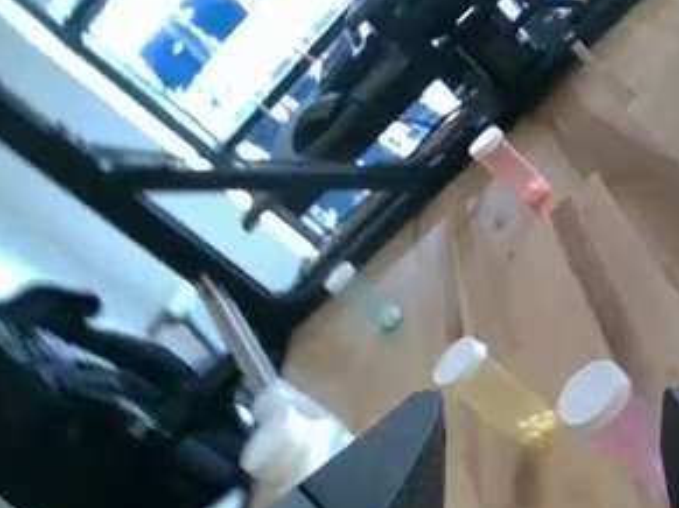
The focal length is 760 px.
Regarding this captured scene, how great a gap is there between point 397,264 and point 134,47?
10.584ft

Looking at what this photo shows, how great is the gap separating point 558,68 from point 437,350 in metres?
0.32

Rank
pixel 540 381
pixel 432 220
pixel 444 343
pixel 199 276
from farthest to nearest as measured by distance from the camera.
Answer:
pixel 199 276 → pixel 432 220 → pixel 444 343 → pixel 540 381

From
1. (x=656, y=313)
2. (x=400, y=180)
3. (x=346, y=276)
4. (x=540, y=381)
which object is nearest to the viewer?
(x=656, y=313)

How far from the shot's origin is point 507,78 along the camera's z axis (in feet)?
2.25

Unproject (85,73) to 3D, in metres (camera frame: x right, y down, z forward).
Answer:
(-1.050, -0.765, 3.530)

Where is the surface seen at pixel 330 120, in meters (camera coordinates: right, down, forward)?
(-0.007, -0.190, 1.110)

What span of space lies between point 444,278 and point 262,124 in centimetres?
328.0

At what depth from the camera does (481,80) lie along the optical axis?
0.70 meters

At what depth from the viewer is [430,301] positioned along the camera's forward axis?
580mm

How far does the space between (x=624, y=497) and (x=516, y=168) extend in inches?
11.65

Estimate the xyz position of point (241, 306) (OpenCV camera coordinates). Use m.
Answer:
(-0.095, 0.055, 0.810)

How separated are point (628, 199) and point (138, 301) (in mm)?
2475

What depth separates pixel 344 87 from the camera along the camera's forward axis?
1131mm

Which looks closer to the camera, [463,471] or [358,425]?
[463,471]

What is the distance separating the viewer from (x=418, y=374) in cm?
51.1

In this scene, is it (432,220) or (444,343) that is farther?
(432,220)

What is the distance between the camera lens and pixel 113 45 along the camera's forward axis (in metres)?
3.64

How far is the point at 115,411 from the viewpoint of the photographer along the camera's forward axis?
914mm

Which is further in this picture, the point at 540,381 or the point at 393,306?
the point at 393,306

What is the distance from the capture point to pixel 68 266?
276.9 cm

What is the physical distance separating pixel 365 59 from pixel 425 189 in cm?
41.4

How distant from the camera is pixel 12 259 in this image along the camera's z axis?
8.903ft
